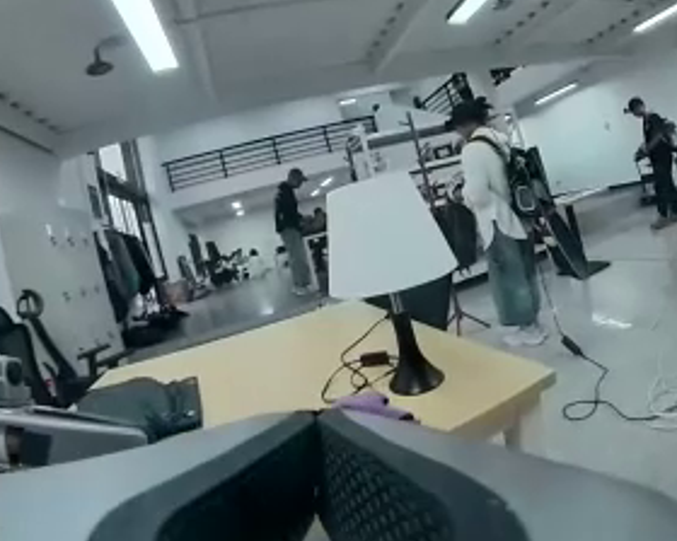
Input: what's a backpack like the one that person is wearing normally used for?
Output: It's for carrying belongings on your back.
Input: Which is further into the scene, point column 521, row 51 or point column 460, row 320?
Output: point column 521, row 51
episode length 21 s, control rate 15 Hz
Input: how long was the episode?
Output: 21 s
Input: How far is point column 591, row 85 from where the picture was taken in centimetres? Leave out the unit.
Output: 407
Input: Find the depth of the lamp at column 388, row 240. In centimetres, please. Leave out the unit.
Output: 52
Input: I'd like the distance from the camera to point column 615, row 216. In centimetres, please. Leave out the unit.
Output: 443
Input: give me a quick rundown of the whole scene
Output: The view is tilted and shows a light wood table in a large, bright indoor space with a shiny floor. A few people are standing around in the background, and there's a balcony with a black railing. Clothes hang along the left side, and cables lie on the floor to the right.
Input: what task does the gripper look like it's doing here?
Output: It seems to be working at a table with some cloth items on it, though the exact task isn't clear.
